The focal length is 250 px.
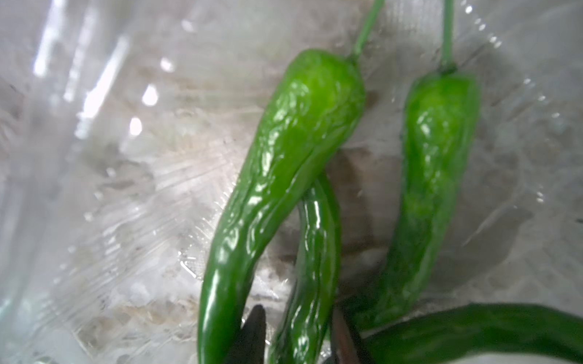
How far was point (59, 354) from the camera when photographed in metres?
0.182

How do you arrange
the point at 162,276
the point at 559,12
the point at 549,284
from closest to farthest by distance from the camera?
the point at 559,12
the point at 549,284
the point at 162,276

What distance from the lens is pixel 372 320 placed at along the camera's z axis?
0.093 metres

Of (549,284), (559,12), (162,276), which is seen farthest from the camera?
(162,276)

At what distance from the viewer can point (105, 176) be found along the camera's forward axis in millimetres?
112

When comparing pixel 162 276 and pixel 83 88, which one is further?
pixel 162 276

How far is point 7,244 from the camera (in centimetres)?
14.9

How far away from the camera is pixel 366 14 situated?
0.222 feet

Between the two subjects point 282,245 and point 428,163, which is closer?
point 428,163

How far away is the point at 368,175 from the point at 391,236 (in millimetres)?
23

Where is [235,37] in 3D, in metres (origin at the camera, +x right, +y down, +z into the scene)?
(-0.018, -0.043, 0.078)

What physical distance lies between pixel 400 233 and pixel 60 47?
0.141 m

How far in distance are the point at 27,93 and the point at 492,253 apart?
0.626 feet

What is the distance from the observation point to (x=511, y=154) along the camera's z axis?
0.232ft

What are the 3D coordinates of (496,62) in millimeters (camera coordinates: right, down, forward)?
(55, -30, 64)

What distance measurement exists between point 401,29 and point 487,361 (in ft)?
0.396

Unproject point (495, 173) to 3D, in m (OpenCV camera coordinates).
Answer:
(0.063, -0.003, 0.073)

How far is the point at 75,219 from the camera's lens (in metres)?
0.127

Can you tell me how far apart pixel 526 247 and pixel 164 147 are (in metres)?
0.134

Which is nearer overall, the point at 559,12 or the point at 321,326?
the point at 559,12

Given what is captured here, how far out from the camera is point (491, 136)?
7.0cm

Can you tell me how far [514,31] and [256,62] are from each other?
71 millimetres

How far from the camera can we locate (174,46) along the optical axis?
0.276ft
